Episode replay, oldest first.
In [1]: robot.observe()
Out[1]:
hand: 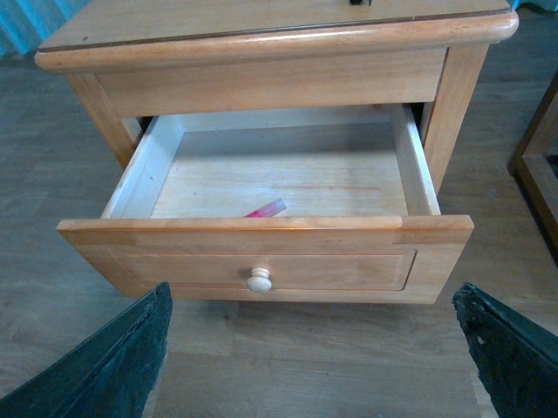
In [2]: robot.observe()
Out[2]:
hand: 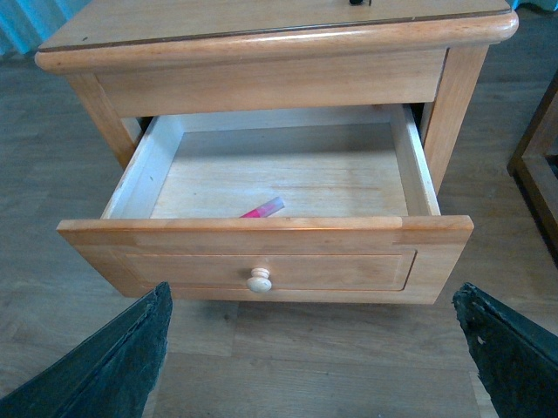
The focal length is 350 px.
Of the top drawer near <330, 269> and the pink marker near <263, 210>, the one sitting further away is the pink marker.
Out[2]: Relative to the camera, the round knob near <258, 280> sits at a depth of 336mm.
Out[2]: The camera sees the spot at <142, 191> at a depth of 445mm.
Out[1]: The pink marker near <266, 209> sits 454mm from the camera.
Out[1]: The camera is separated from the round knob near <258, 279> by 336mm.
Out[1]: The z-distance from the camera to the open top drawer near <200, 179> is 507mm.
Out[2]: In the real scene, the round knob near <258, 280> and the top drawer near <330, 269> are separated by 71mm, point to point.
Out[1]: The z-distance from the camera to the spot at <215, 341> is 649mm.
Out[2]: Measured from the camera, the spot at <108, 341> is 74mm away.
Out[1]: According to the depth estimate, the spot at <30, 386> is 63mm from the camera.
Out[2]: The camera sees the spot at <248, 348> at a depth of 634mm.
